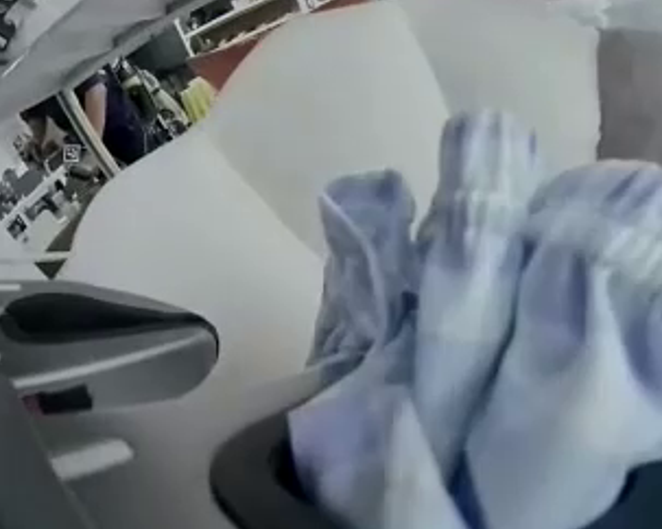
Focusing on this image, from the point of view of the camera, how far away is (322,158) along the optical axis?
30.0 cm

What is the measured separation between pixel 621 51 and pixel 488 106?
7.63 inches

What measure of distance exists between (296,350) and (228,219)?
0.405 feet

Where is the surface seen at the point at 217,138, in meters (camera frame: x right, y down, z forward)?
(-0.111, -0.112, 0.310)

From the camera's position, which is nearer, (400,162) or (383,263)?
(383,263)

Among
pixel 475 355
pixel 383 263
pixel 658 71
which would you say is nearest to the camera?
pixel 475 355

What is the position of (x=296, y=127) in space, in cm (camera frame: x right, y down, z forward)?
(-3.7, -12.3, 30.1)

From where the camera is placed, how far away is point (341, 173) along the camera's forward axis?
30.0cm

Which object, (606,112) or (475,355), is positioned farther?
(606,112)

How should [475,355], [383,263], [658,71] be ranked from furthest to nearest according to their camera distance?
1. [658,71]
2. [383,263]
3. [475,355]

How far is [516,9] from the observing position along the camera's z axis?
26.1cm

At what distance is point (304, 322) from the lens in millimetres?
288

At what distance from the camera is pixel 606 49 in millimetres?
236

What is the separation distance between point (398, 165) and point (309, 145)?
85mm

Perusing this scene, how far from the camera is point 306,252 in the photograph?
312 mm

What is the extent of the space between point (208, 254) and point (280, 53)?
0.668 ft

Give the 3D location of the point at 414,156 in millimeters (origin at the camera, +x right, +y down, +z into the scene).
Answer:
(74, -102, 295)

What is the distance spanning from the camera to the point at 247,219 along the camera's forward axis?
30.3 cm

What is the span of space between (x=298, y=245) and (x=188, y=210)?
99mm

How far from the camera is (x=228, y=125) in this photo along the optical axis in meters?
0.309

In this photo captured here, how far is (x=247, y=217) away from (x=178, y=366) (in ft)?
0.607

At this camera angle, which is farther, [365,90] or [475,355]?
[365,90]

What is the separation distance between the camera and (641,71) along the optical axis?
0.697ft
